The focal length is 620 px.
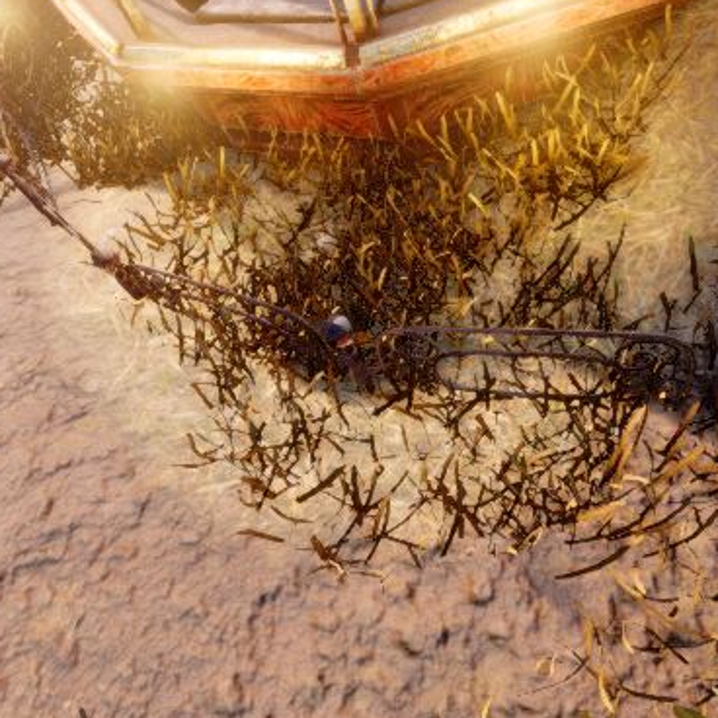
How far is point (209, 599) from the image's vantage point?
3004mm

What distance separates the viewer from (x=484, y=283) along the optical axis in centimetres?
427

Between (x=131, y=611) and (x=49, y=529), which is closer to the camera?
(x=131, y=611)

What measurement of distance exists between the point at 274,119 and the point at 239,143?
0.60m

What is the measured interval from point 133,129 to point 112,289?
2188 millimetres

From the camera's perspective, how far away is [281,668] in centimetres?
277

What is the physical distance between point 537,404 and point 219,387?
1.91m

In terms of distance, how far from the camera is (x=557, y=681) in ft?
8.44

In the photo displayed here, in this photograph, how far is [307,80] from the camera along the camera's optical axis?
13.9ft

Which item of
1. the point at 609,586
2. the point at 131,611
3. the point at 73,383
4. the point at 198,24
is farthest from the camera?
the point at 198,24

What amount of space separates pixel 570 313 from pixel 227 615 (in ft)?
8.10

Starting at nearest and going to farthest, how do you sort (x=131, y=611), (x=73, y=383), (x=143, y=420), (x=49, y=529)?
1. (x=131, y=611)
2. (x=49, y=529)
3. (x=143, y=420)
4. (x=73, y=383)

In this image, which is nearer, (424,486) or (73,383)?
(424,486)

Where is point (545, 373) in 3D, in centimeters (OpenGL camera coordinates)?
(113, -10, -373)

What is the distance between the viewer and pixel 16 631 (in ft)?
9.89

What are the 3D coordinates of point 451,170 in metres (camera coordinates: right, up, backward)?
(0.65, 1.29, -4.45)

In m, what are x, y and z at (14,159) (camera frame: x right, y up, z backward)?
(-3.20, 1.83, -6.14)

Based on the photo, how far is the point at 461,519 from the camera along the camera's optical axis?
116 inches

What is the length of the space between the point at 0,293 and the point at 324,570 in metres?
3.75

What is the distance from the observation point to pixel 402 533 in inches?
125

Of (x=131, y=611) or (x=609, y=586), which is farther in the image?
(x=131, y=611)

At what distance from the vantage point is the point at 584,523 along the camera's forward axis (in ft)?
9.94

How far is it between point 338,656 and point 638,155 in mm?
3550
